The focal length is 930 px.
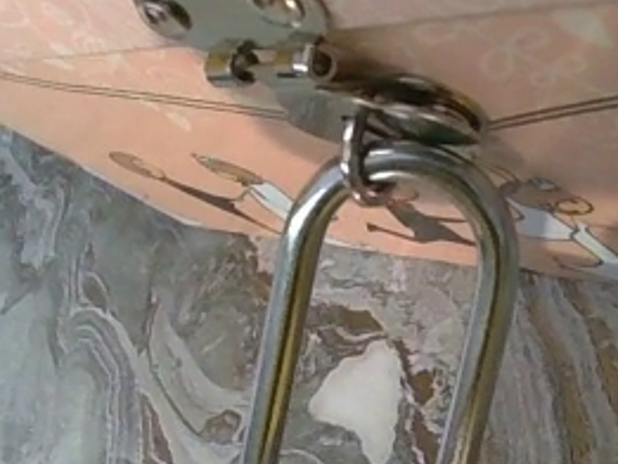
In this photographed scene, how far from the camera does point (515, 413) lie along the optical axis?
0.132m

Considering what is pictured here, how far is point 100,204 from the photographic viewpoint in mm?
242

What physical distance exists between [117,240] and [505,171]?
0.148 m

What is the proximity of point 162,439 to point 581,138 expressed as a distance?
126 millimetres

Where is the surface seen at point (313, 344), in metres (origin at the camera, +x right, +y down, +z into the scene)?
(0.001, 0.020, 0.167)

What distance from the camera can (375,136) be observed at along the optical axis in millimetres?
89

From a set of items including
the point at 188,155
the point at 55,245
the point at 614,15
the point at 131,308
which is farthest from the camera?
the point at 55,245

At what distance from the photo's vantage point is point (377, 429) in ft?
0.487

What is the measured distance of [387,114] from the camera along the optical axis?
8.4 cm

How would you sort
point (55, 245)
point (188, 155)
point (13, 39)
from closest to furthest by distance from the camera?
point (13, 39) → point (188, 155) → point (55, 245)

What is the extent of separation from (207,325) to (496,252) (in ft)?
0.357

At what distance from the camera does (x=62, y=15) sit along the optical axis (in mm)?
101

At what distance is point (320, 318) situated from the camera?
16.8cm

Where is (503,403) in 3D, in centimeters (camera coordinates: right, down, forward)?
(2.9, 2.5, 13.4)

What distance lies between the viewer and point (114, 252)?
22.7 cm

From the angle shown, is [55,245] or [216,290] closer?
[216,290]

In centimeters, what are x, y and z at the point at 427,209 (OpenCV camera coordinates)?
(1.6, -0.3, 12.5)

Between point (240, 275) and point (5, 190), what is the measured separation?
0.412ft

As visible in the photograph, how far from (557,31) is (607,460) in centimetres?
7.4

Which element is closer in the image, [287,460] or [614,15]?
[614,15]

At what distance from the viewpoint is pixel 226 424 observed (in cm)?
17.4

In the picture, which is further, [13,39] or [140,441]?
[140,441]
